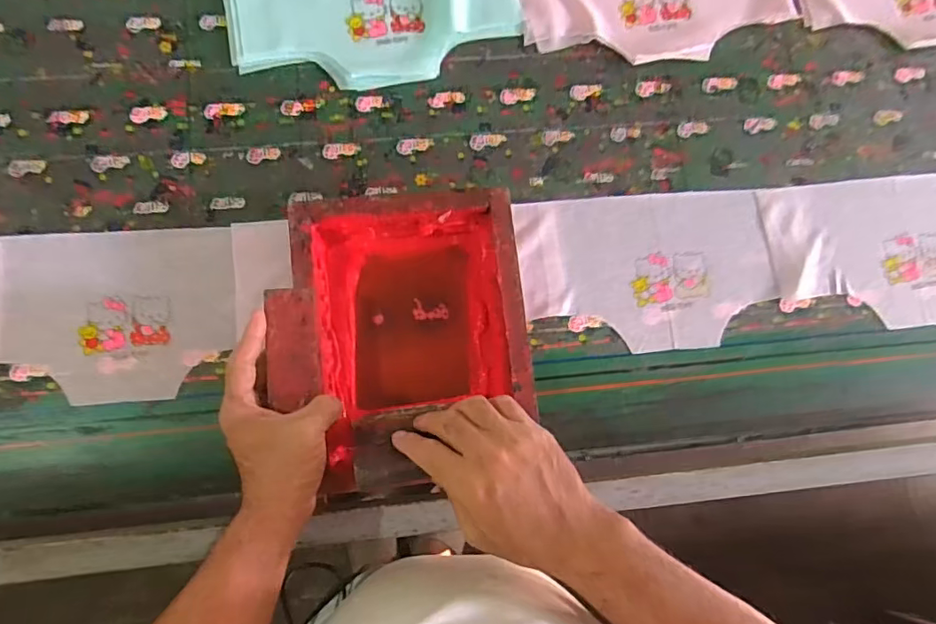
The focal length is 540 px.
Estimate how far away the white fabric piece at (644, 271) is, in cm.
55.2
